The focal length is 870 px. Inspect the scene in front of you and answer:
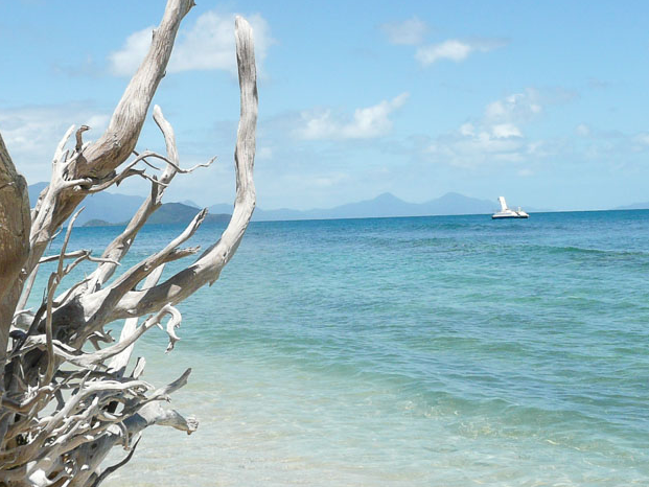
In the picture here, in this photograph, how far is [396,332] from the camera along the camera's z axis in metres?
13.9

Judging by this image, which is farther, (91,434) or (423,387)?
(423,387)

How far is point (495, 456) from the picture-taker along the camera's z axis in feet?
23.8

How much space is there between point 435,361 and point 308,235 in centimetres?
5696

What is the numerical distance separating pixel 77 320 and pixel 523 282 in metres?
18.3

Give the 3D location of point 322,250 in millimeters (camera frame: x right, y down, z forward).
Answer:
(-168, 302, 43458)

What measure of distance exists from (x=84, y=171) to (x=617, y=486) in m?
4.80

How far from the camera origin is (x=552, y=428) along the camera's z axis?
813 cm

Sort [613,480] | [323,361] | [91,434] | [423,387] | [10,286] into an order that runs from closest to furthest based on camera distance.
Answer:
1. [10,286]
2. [91,434]
3. [613,480]
4. [423,387]
5. [323,361]

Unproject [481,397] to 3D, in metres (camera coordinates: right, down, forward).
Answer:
(1.59, 1.57, 9.30)

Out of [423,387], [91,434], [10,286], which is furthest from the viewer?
[423,387]

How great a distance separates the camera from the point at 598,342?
12.8 metres

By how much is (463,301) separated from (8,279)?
602 inches

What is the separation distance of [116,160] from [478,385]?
7250mm

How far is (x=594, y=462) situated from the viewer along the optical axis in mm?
7132

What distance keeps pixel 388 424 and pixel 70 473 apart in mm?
4940

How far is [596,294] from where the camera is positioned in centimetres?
1859

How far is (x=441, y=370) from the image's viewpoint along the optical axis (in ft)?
35.4

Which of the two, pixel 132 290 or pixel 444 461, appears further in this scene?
pixel 444 461

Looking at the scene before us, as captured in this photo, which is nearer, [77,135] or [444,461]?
[77,135]

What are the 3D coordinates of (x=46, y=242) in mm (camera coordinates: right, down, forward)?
(-1055, -1, 3233)

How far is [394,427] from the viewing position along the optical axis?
8.14 meters

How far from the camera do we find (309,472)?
6.58 metres
